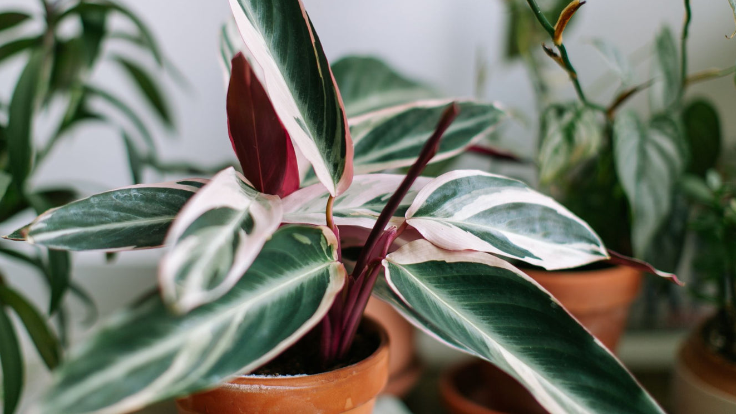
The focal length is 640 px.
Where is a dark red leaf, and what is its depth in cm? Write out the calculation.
Pixel: (259, 134)
Endpoints: (232, 59), (281, 195)
Size in pixels = sqrt((281 - 232)^2 + (195 - 59)^2) = 145 px
Real size ≈ 9.5 cm
Depth = focal length * real size / size in pixels = 640 * 9.5 / 145 = 41.9 cm
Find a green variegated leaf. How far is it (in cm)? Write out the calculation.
Pixel: (502, 220)
Endpoints: (415, 198), (604, 247)
Size in pixels = sqrt((604 - 415)^2 + (247 - 198)^2) = 195 px
Real size ≈ 12.7 cm
Depth = focal length * real size / size in pixels = 640 * 12.7 / 195 = 41.7 cm
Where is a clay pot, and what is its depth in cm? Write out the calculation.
Pixel: (594, 297)
Endpoints: (524, 270), (627, 310)
Size in pixels = sqrt((627 - 524)^2 + (310 - 270)^2) = 110 px
Real size ≈ 10.4 cm
Depth = focal length * real size / size in pixels = 640 * 10.4 / 110 = 60.5 cm
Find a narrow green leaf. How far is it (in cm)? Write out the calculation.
Pixel: (31, 324)
Endpoints: (1, 284), (59, 362)
Size in pixels = sqrt((59 - 1)^2 + (362 - 284)^2) = 97 px
Real size ≈ 8.0 cm
Depth = focal length * real size / size in pixels = 640 * 8.0 / 97 = 52.8 cm
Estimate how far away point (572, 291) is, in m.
0.582
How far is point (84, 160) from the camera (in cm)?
84.2
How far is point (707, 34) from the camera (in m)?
0.767
